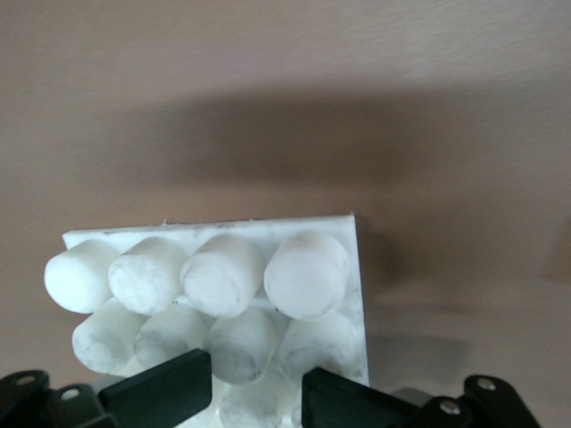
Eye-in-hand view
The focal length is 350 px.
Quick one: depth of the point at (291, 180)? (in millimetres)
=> 125 mm
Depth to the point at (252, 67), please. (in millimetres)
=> 114 mm
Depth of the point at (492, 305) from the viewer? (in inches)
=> 4.8 in
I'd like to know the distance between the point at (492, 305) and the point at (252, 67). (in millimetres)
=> 118 mm
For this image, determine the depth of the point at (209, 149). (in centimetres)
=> 12.9 cm
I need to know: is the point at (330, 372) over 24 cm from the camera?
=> no
